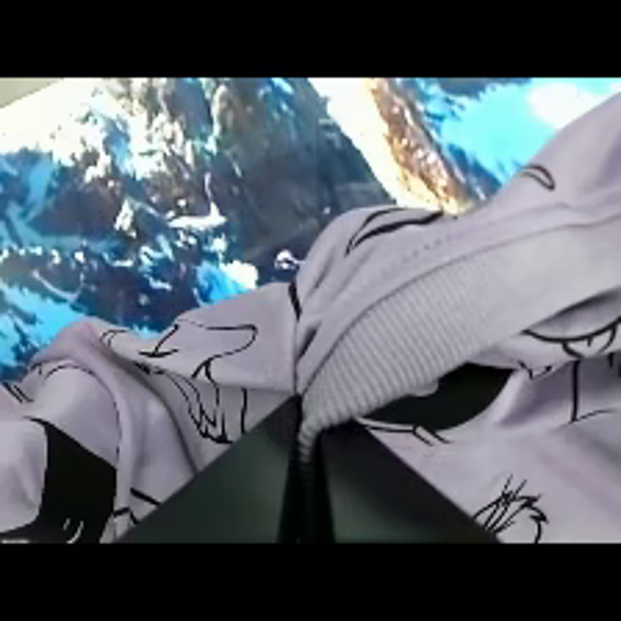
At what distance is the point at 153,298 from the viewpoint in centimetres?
28.8

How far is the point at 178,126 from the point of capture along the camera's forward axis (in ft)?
0.895

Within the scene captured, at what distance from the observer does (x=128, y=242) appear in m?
0.285

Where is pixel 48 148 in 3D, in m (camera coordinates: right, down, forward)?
(-0.101, -0.073, 0.279)

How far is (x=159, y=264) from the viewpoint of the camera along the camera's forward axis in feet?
0.936

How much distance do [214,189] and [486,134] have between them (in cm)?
11.1

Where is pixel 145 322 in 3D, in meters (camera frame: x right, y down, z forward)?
(-0.063, 0.001, 0.291)

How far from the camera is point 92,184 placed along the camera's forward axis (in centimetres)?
28.1

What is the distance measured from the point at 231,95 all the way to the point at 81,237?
87mm

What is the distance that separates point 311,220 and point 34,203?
0.390 ft

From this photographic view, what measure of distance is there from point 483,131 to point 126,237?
153 millimetres

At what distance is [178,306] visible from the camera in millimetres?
288

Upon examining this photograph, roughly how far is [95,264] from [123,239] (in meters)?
0.017

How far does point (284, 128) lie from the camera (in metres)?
0.269

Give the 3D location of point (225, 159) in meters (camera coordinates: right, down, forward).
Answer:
(-0.026, -0.067, 0.274)

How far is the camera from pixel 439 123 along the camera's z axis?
0.861 ft

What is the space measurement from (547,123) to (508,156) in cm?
1.9

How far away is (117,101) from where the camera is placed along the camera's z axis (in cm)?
27.2
